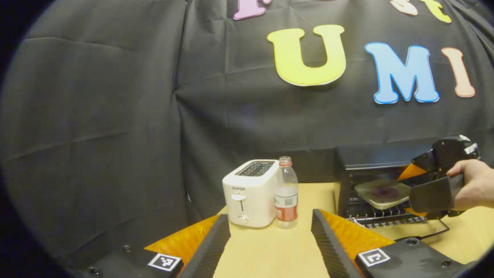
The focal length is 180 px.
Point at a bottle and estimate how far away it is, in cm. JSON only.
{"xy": [287, 183], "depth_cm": 43.8}
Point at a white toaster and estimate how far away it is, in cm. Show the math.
Location: (249, 182)
Edges: (224, 193), (274, 193)
Size in the image = 274 - 224 = 50 px
Physical size ≈ 13.4 cm
Depth = focal length × physical size / size in the image = 180 × 13.4 / 50 = 48.2 cm
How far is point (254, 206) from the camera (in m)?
0.44
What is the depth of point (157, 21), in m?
0.71
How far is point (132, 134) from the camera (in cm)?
60.1
